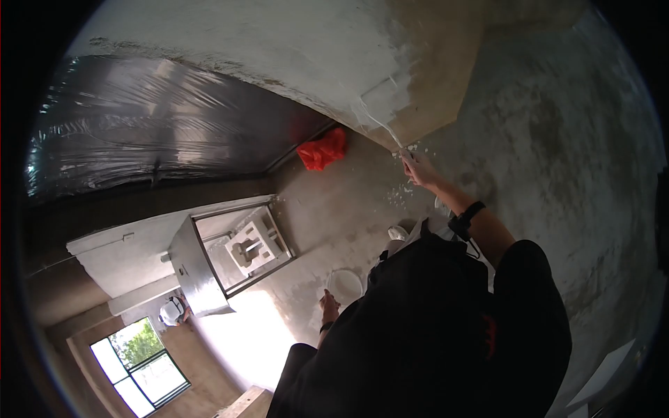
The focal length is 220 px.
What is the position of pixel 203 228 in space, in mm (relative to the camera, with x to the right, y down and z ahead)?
(-1250, 64, 1576)

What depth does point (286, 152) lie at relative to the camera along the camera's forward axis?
1556mm

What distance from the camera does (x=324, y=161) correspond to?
4.946ft

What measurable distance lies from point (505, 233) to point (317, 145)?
1339 millimetres

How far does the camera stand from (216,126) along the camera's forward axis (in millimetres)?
836

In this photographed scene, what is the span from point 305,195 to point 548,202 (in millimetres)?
1955

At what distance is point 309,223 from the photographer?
1775 millimetres

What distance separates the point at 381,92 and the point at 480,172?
1.05 metres

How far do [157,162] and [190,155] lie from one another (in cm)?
20.5

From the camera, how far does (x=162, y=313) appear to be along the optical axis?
2993 mm

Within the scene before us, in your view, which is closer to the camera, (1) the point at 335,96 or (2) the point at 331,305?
(1) the point at 335,96

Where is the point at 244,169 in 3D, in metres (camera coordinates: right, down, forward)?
(-0.763, -0.386, 1.439)

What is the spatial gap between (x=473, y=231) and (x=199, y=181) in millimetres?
1429

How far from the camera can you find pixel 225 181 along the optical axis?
1314 mm

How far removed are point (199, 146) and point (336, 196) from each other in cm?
104.2

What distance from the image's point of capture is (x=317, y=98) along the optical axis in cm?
42.2

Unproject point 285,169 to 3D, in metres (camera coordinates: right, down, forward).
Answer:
(-0.516, -0.445, 1.741)

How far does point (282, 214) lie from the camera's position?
73.61 inches

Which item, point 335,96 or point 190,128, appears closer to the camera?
point 335,96

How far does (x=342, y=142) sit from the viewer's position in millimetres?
1447
